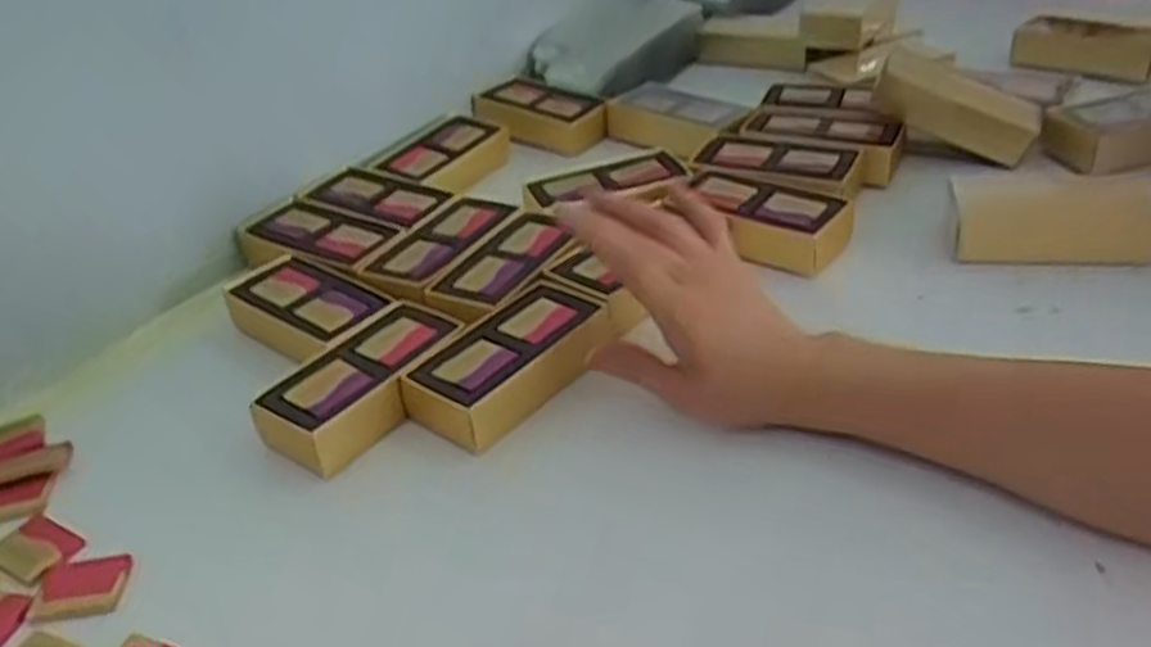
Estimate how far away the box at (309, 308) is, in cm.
60.3
